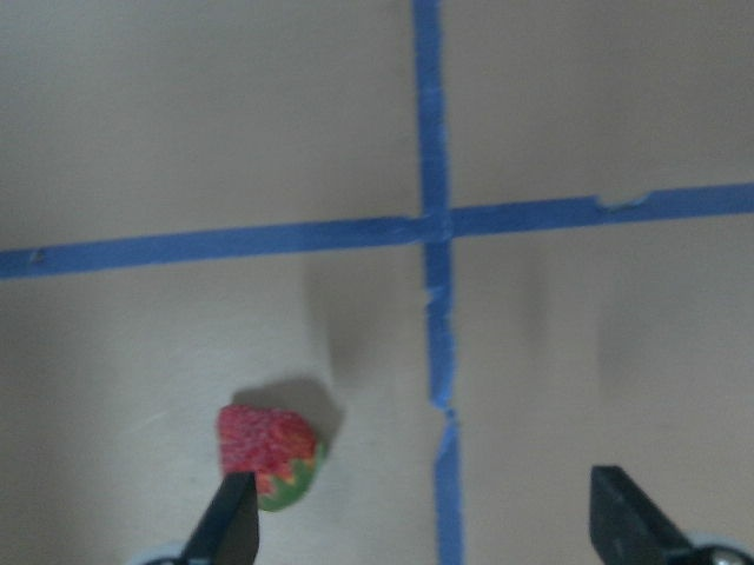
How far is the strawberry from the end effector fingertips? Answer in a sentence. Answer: I'd put it at 47 millimeters.
